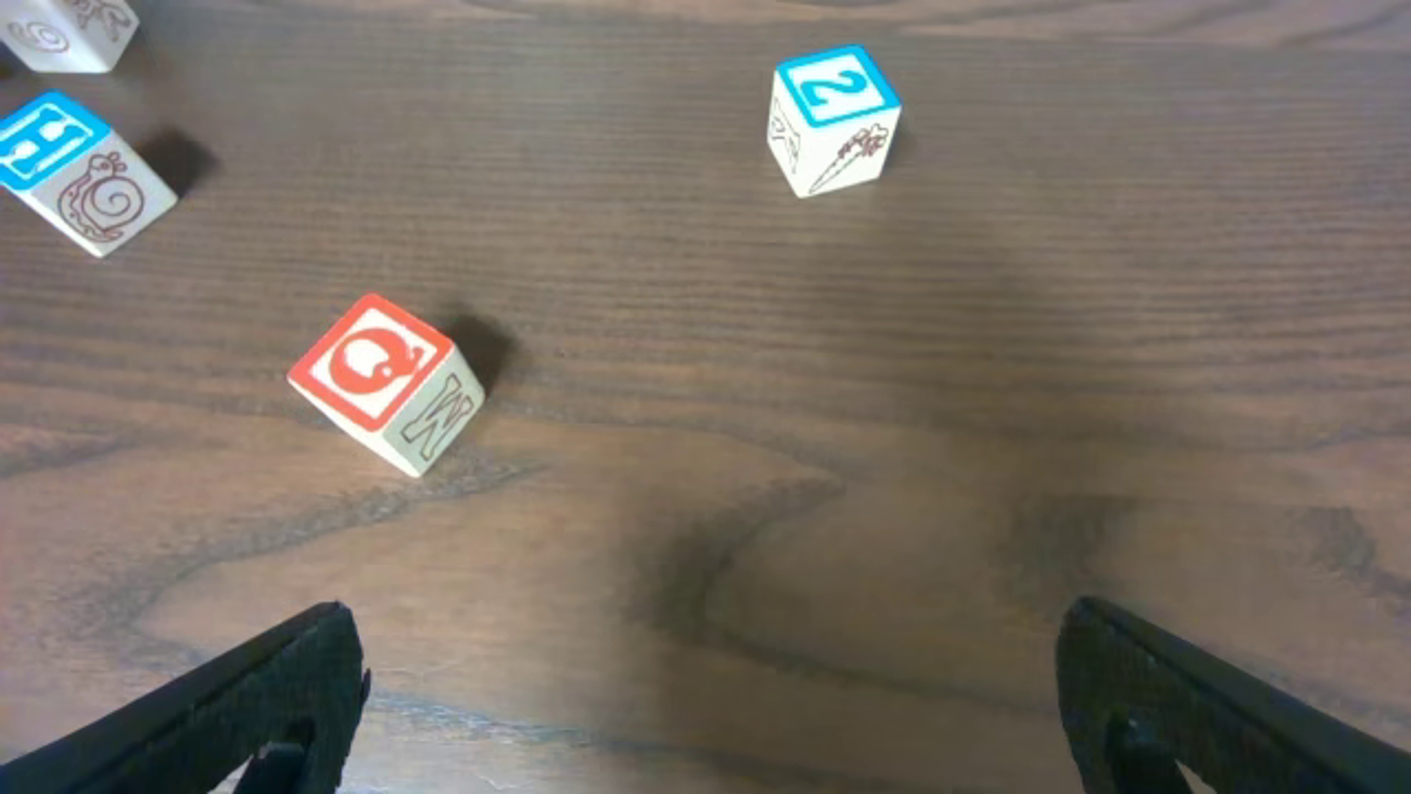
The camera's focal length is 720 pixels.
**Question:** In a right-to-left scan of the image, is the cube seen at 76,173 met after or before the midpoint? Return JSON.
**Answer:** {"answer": "after"}

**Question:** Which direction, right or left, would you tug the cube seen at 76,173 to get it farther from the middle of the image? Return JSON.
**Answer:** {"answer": "left"}

